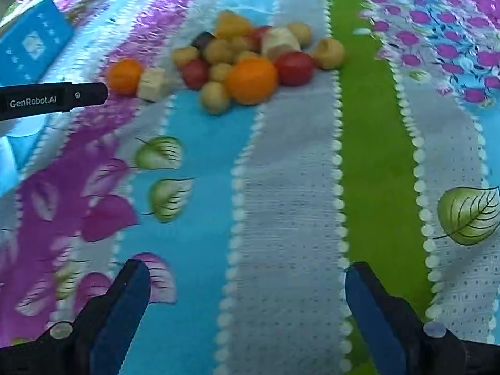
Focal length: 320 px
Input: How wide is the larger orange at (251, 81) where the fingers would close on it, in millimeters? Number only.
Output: 39
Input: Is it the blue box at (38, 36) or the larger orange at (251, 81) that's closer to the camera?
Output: larger orange
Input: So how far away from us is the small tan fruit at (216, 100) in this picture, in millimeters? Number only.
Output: 233
